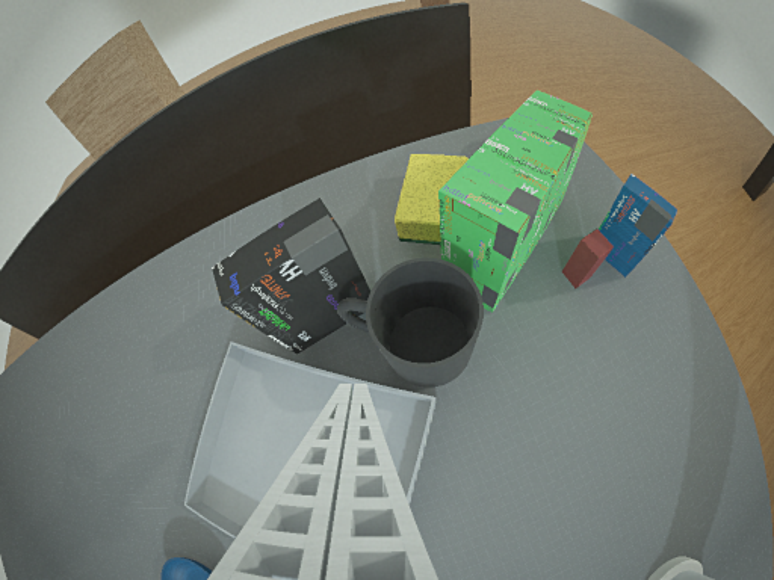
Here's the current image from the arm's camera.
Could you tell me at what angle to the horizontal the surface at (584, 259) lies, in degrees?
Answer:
90
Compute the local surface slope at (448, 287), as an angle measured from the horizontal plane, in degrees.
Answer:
90
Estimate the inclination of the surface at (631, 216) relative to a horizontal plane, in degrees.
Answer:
90
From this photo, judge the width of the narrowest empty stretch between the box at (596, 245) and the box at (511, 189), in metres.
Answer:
0.04
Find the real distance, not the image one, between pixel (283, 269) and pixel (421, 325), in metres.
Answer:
0.15
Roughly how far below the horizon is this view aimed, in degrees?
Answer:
63
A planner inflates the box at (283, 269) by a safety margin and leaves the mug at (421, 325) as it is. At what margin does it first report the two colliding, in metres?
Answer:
0.01
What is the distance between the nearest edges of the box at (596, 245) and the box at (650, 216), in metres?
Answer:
0.03
